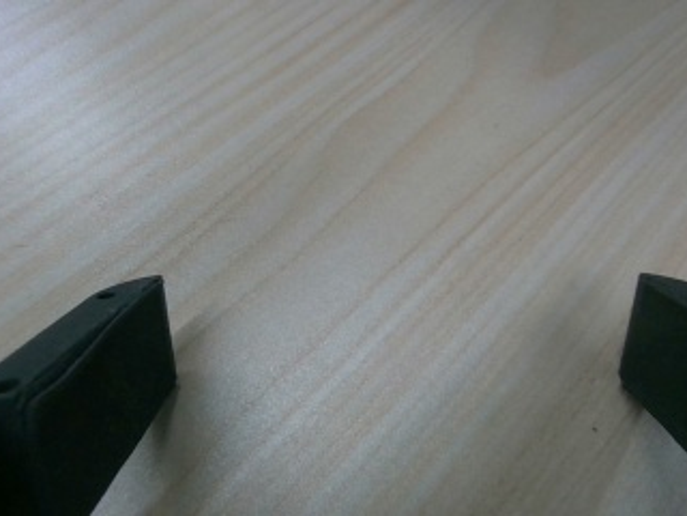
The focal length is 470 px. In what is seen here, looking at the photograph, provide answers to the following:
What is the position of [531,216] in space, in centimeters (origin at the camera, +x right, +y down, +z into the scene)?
(4.8, -1.1, 11.8)

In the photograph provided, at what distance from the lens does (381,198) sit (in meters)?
0.122

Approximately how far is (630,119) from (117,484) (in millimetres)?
156

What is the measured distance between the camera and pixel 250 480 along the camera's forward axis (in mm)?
92

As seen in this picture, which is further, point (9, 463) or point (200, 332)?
point (200, 332)

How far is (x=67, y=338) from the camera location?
2.44 inches

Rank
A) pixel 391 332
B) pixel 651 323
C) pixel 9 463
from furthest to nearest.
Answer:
pixel 391 332, pixel 651 323, pixel 9 463

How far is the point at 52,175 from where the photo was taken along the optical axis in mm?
127

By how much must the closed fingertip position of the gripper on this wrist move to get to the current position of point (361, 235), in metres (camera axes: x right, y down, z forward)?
(-0.009, -0.013, 0.004)

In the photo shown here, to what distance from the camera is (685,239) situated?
0.376ft

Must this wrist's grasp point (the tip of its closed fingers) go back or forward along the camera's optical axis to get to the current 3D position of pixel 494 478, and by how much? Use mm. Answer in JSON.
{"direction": "back", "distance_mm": 22}

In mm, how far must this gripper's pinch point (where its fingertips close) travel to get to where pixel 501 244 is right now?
28

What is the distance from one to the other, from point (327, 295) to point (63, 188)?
7.7 centimetres

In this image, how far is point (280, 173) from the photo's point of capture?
12.6 centimetres

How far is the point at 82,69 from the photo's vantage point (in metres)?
0.145

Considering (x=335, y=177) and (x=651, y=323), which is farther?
(x=335, y=177)

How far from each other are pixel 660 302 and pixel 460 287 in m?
0.042

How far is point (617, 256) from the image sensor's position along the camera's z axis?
0.370 ft

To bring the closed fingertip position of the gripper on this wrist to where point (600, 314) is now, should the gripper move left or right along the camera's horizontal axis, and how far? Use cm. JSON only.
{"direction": "right", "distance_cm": 4.6}

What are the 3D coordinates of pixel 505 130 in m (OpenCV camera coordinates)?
(0.047, -0.037, 0.132)

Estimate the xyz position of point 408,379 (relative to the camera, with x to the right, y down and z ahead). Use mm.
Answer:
(14, 26, 100)

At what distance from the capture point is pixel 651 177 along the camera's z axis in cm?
12.4

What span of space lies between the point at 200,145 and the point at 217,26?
50 millimetres

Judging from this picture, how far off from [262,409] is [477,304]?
0.175ft

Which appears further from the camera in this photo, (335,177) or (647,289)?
(335,177)

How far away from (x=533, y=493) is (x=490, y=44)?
130 mm

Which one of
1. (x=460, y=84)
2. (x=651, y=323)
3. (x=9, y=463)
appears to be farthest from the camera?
(x=460, y=84)
